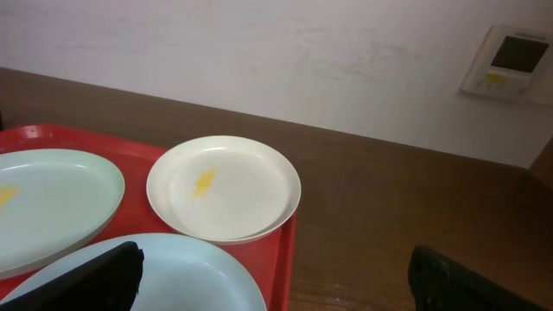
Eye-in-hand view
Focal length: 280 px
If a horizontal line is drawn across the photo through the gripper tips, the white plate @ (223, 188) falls above it.
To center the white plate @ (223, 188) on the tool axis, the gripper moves 6.7 cm left and 12.0 cm down.
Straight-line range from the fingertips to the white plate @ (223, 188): 27.6 cm.
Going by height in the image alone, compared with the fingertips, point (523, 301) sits lower.
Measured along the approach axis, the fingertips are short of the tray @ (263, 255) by 15.3 cm.
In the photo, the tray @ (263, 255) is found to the left of the gripper.
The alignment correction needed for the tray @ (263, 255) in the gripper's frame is 1.2 cm left and 14.8 cm down.
